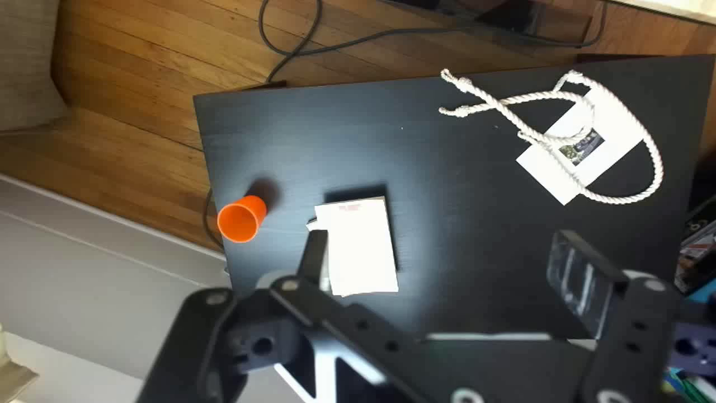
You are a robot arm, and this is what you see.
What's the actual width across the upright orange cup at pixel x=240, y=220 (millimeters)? Around 99mm across.
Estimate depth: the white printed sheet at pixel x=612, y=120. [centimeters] I'd say 70.6cm.
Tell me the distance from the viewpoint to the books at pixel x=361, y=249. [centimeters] That's 82.8cm.
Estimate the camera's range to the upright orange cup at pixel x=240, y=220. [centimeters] Its depth is about 81.9cm.
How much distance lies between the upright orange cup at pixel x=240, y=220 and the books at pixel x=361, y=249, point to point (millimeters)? ~247mm
